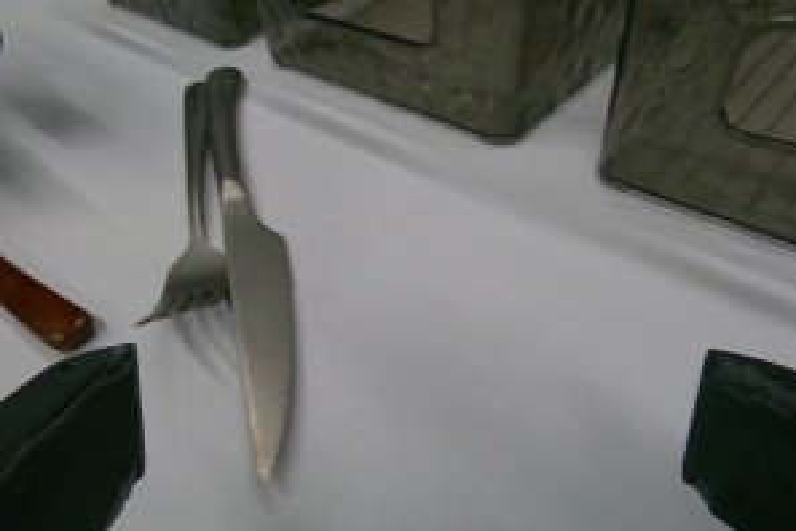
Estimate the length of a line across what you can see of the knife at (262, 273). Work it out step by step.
True size ≈ 1.9 cm
Edges: (228, 278), (286, 270)
Size in pixels = √((286 - 228)² + (278 - 270)²) = 59 px
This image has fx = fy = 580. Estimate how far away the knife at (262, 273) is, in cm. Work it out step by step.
Depth = focal length · true size / size in pixels = 580 · 1.9 / 59 = 18.7 cm
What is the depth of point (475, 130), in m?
0.230
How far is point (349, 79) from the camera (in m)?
0.265
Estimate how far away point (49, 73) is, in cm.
33.6
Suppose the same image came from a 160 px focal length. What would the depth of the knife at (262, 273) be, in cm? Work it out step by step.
Depth = focal length · true size / size in pixels = 160 · 1.9 / 59 = 5.2 cm
